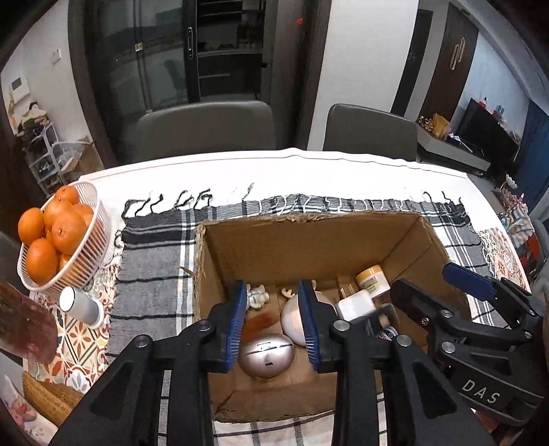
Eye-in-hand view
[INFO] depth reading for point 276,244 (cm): 19.6
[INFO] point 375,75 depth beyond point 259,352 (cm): 74.9
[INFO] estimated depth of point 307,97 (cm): 108.8
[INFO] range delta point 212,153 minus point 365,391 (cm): 43.1
